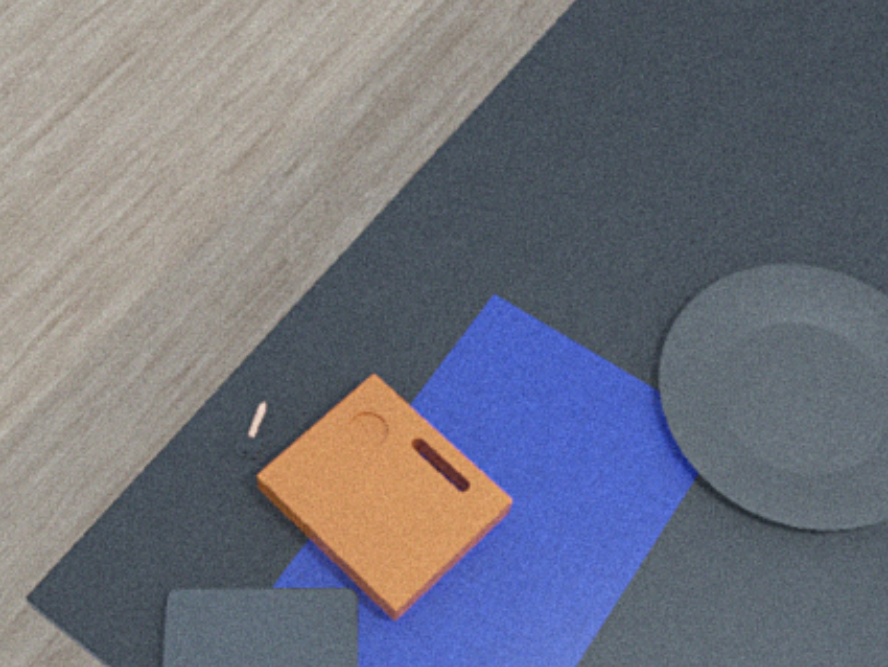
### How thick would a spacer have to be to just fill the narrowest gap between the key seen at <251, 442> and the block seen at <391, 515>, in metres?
~0.021 m

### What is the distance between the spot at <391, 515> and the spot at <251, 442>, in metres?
~0.140 m

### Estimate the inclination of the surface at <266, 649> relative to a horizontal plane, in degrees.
~0 degrees

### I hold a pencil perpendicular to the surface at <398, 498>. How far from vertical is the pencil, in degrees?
~0 degrees

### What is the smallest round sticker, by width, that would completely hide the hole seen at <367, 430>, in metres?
~0.034 m

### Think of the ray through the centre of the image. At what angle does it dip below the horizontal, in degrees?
~61 degrees

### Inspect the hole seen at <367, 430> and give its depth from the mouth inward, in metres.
~0.005 m

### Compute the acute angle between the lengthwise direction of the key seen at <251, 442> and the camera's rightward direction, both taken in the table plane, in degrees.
~75 degrees

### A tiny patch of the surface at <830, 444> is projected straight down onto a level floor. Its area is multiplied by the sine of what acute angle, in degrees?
~90 degrees

